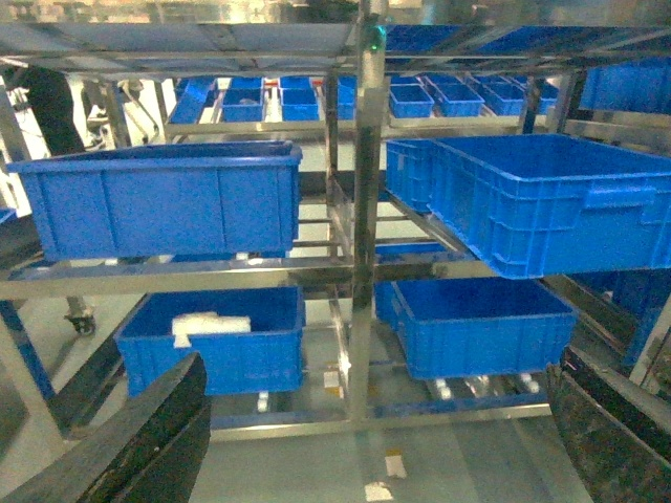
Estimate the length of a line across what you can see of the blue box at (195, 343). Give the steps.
Physical size ≈ 40.8 cm
Opposite edges: (119, 347), (300, 338)
Apparent size = √((300 − 119)² + (347 − 338)²) = 181 px
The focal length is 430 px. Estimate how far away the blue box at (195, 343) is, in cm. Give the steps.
Depth = focal length × physical size / apparent size = 430 × 40.8 / 181 = 96.9 cm
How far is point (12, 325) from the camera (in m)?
0.78
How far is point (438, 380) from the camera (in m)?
1.08
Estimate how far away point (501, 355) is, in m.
1.07
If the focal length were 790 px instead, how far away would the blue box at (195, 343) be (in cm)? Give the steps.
Depth = focal length × physical size / apparent size = 790 × 40.8 / 181 = 178.1 cm
